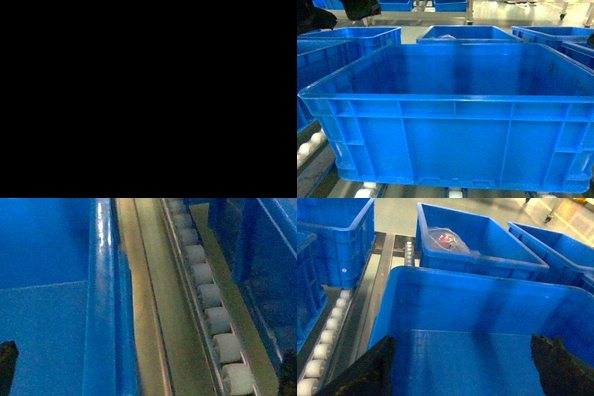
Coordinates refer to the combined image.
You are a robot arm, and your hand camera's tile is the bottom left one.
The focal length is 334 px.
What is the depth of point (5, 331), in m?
0.37
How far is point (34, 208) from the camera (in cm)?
32.3
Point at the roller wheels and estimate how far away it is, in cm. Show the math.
Position in the image: (216, 318)
Endpoints: (206, 322), (229, 318)
Apparent span = sqrt((229 - 206)^2 + (322 - 318)^2) = 23 px
Real span ≈ 2.5 cm
Distance from the camera = focal length * real span / apparent span = 334 * 2.5 / 23 = 36.3 cm
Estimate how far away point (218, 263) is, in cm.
42.4
